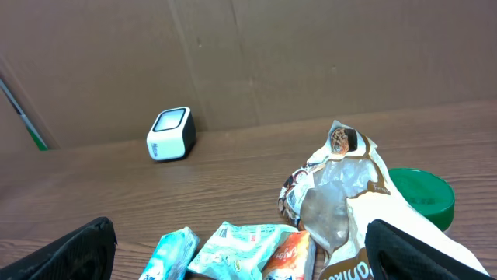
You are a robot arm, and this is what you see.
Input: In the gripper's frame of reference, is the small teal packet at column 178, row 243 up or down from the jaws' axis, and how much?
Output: 16.5 cm down.
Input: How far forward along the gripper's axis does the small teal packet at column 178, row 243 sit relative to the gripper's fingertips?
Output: 14.7 cm forward.
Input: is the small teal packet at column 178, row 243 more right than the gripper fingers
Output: No
